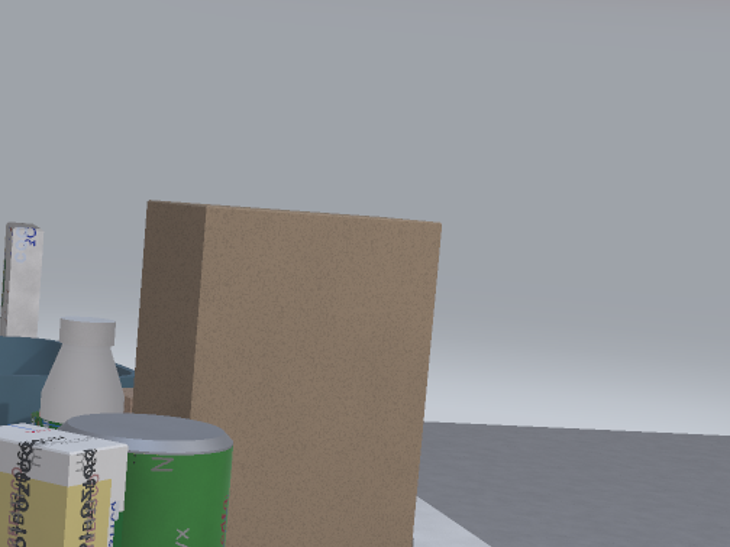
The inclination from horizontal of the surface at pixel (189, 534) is 90°.
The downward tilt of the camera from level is 3°.
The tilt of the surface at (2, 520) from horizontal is 90°.
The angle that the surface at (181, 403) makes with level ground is 90°.
